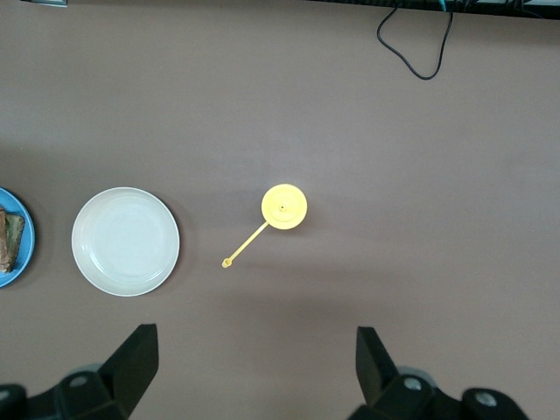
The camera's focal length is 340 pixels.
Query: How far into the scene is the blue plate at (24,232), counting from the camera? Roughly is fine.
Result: 25 in.
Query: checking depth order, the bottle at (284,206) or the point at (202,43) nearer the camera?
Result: The bottle at (284,206).
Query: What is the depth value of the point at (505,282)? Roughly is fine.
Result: 24 in.
